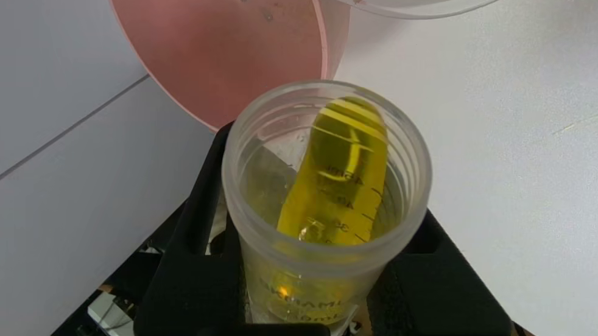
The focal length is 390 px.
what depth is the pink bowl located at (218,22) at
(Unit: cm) Its depth is about 26.1 centimetres.
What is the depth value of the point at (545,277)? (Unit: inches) Roughly 11.6 inches from the viewpoint.
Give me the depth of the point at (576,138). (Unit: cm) 21.7 centimetres from the camera.
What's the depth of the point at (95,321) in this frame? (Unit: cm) 243.8 centimetres or so.
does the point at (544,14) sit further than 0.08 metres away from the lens Yes
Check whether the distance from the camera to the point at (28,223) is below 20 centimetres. No
